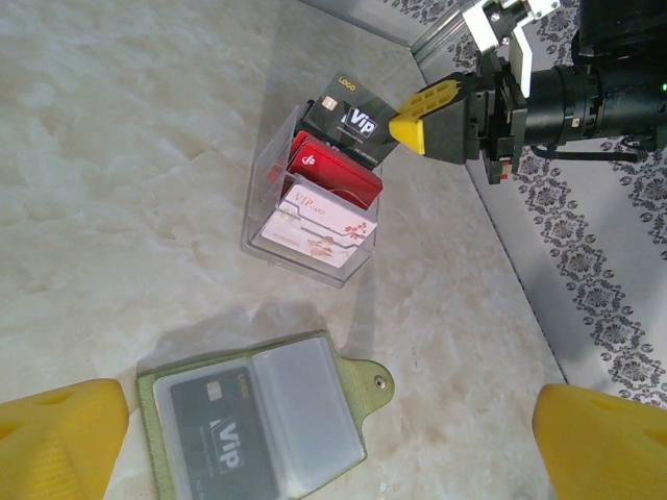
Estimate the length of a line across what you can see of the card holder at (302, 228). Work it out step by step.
Real size ≈ 13.2 cm
Edge pixels: (253, 163), (371, 255)
Size in the image = √((371 − 253)² + (255 − 163)²) = 150 px
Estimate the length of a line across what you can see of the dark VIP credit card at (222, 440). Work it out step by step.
Real size ≈ 5.2 cm
Edge pixels: (183, 449), (264, 431)
Size in the image = √((264 − 183)² + (449 − 431)²) = 83 px
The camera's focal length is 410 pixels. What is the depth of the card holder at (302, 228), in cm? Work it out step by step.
Distance from the camera = focal length × real size ÷ size in the image = 410 × 13.2 ÷ 150 = 36.1 cm
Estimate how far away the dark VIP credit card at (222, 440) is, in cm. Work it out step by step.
Distance from the camera = focal length × real size ÷ size in the image = 410 × 5.2 ÷ 83 = 25.7 cm
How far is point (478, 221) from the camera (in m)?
0.64
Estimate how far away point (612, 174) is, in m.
0.61
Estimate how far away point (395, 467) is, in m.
0.34
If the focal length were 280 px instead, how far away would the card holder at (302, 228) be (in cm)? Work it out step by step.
Distance from the camera = focal length × real size ÷ size in the image = 280 × 13.2 ÷ 150 = 24.6 cm
